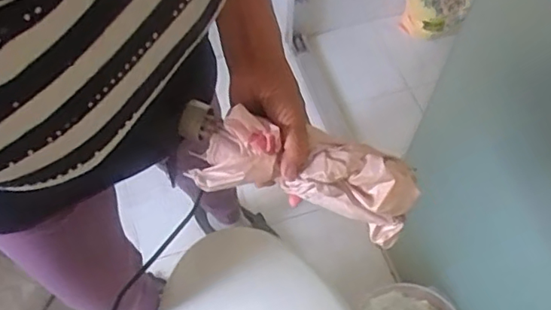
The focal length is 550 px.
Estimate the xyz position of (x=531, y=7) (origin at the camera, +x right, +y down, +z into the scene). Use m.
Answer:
(0.330, -0.191, 0.716)

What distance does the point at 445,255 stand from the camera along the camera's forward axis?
1096mm

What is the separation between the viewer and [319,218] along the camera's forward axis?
145.4 cm

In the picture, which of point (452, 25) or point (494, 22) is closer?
point (494, 22)

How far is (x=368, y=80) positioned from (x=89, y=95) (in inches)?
64.29

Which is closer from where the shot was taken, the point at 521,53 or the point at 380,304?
the point at 521,53

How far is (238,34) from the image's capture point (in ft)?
1.765

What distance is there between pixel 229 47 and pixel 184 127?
9.2 cm

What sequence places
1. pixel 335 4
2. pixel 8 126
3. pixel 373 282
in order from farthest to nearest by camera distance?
1. pixel 335 4
2. pixel 373 282
3. pixel 8 126

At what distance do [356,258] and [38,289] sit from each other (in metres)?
0.782

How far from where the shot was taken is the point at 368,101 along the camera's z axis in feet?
6.143

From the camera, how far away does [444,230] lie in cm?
107.8

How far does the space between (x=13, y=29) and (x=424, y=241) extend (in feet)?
3.389

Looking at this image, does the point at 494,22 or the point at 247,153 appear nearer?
the point at 247,153

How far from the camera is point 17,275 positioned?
131.7 cm

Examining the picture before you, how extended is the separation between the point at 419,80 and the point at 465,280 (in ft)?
2.880

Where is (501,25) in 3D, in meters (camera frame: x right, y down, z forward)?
(0.318, -0.181, 0.779)

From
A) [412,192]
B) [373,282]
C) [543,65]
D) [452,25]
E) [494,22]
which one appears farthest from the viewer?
[452,25]

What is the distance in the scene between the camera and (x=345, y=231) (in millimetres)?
1435

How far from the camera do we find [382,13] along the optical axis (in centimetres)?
185.8

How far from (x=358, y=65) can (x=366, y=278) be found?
0.805 metres

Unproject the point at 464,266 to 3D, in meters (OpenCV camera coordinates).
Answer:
(0.353, 0.209, 1.038)

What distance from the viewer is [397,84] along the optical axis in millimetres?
1801
